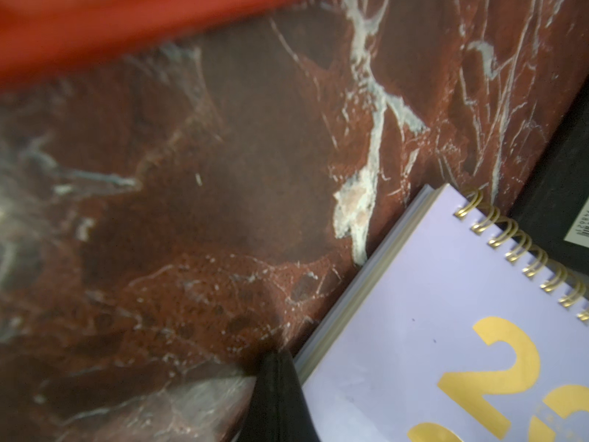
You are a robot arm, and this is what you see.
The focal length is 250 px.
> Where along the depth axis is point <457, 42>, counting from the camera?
9.3 cm
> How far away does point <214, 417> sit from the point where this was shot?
8.9 cm
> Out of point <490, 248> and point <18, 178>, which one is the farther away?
point <490, 248>
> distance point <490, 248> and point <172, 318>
12.2 cm
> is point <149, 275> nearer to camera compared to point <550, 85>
yes
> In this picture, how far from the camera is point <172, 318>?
6.6 cm
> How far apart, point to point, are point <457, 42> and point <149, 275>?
12.3 cm
